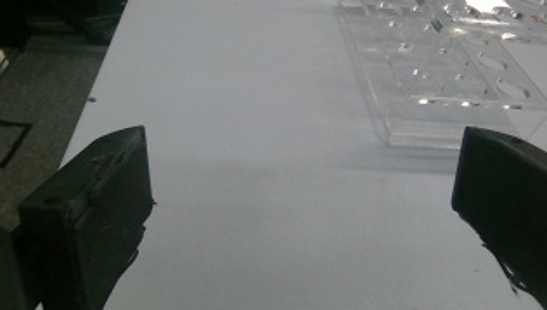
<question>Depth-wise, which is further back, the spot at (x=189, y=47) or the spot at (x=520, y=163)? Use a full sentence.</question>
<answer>Between the spot at (x=189, y=47) and the spot at (x=520, y=163), the more distant from the lens is the spot at (x=189, y=47).</answer>
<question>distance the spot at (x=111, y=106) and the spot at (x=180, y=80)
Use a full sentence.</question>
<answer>Taking depth into account, the spot at (x=111, y=106) and the spot at (x=180, y=80) are 4.3 centimeters apart.</answer>
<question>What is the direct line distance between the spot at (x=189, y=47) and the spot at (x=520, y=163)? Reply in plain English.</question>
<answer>Straight-line distance, the spot at (x=189, y=47) to the spot at (x=520, y=163): 20.7 centimeters.</answer>
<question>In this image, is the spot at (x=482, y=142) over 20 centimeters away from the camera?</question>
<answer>No.</answer>
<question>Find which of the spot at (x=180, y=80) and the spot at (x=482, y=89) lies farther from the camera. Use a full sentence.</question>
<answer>In terms of distance to the camera, between the spot at (x=180, y=80) and the spot at (x=482, y=89) the larger belongs to the spot at (x=180, y=80).</answer>
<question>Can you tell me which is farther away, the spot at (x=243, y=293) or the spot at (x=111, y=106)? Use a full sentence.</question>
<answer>Comparing the spot at (x=243, y=293) with the spot at (x=111, y=106), the object at greater depth is the spot at (x=111, y=106).</answer>
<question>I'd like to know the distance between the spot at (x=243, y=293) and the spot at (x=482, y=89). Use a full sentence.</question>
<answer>The distance of the spot at (x=243, y=293) from the spot at (x=482, y=89) is about 14.8 centimeters.</answer>
